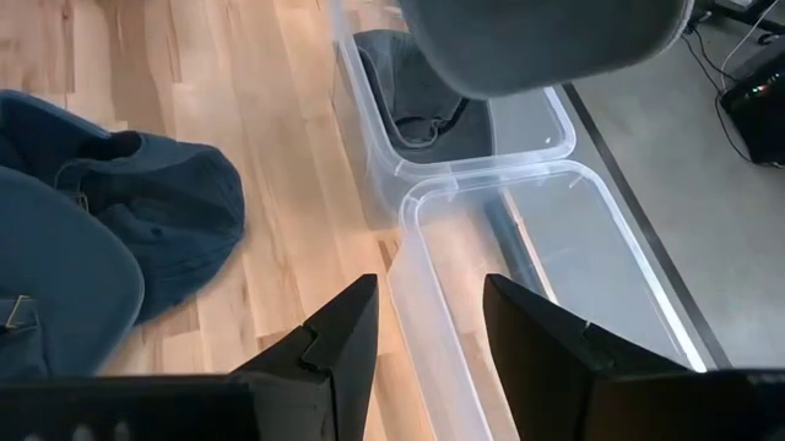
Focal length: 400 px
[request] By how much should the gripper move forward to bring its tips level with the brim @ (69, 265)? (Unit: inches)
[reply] Approximately 6.9 in.
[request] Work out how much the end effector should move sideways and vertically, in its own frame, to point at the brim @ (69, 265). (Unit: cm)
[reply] 26.1 cm to the left / 8.1 cm down.
